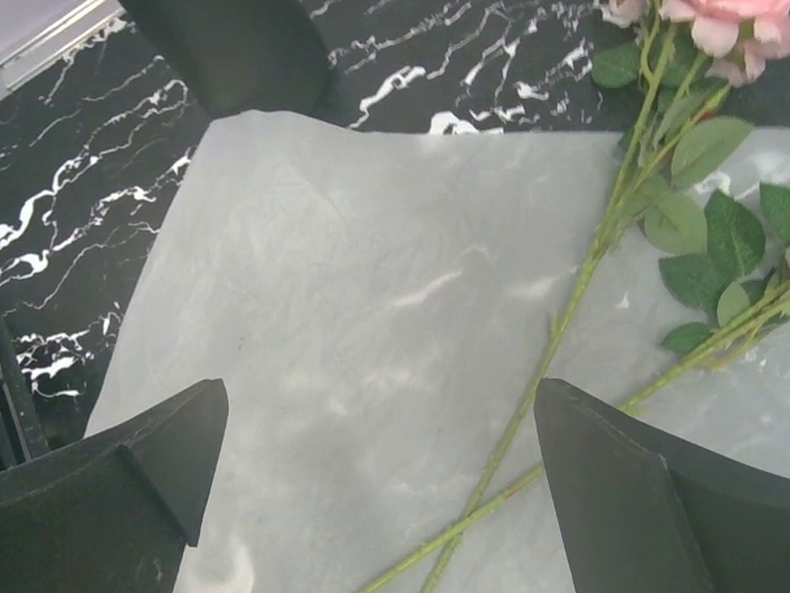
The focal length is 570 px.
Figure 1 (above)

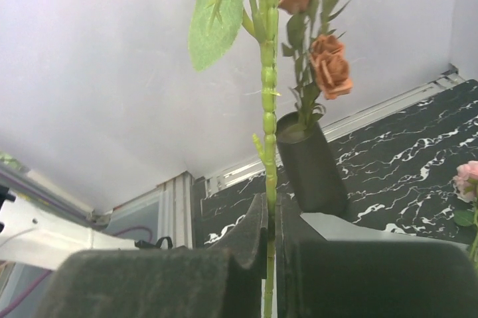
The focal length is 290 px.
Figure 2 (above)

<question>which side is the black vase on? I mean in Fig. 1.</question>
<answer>Left.</answer>
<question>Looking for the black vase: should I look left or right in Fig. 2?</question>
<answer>Right.</answer>
